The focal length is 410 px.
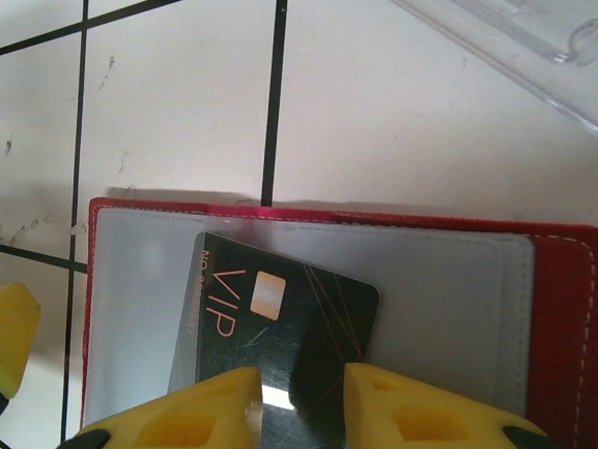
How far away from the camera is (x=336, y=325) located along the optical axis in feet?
0.324

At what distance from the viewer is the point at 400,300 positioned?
0.093 metres

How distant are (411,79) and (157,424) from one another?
90mm

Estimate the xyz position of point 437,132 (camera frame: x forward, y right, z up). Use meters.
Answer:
(0.094, 0.032, 0.021)

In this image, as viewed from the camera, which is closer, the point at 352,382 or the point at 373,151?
the point at 352,382

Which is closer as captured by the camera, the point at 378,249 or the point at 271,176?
the point at 378,249

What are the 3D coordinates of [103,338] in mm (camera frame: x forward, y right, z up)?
(148, -72, -42)

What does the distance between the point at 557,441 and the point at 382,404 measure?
3.8cm

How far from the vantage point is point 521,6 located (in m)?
0.086

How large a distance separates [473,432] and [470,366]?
0.026m

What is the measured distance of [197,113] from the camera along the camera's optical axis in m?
0.134

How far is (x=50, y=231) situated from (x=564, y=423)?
19.6 cm

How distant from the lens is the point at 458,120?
92 millimetres

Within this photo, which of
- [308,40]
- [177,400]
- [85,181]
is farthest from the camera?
[85,181]

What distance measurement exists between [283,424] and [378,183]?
67 millimetres

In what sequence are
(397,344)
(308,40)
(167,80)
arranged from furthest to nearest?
(167,80) → (308,40) → (397,344)

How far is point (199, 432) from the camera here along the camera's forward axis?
7.1 centimetres

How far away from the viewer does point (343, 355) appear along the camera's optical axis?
98mm

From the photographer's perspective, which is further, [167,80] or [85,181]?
[85,181]

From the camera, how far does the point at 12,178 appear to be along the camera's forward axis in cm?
20.0

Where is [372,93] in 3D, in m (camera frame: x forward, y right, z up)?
(0.103, 0.018, 0.032)

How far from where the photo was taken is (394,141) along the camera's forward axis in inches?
3.91

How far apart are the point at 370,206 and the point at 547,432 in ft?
0.195
